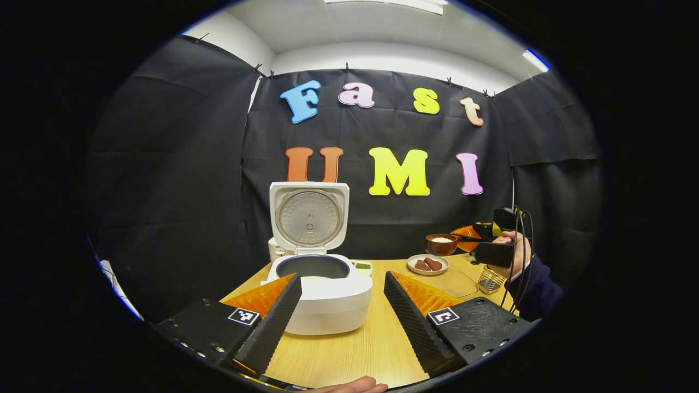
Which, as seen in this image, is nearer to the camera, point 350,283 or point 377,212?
point 350,283

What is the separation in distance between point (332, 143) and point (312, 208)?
55.8 cm

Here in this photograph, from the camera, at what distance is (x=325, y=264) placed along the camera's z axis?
496 mm

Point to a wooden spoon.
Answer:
[441, 244]

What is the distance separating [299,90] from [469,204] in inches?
51.23

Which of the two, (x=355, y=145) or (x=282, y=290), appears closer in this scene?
(x=282, y=290)

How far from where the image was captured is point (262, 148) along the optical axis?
86.1 cm

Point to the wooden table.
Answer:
(371, 344)

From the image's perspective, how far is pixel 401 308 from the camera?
0.097 metres

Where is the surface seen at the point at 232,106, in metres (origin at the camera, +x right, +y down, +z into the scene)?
(-0.643, -0.584, 0.672)

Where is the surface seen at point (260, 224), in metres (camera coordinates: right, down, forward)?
(-0.488, 0.157, 0.875)

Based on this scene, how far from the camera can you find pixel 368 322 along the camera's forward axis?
0.342 metres

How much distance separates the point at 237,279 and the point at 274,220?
0.639m

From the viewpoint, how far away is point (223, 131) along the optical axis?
25.97 inches

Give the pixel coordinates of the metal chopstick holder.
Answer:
[490,279]

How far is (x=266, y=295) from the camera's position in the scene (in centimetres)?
9.5

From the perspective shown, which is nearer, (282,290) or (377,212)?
(282,290)

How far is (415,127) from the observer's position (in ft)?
2.870

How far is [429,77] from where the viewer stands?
82.5cm

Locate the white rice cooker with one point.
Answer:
[322,305]

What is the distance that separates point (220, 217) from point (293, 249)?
0.495 meters
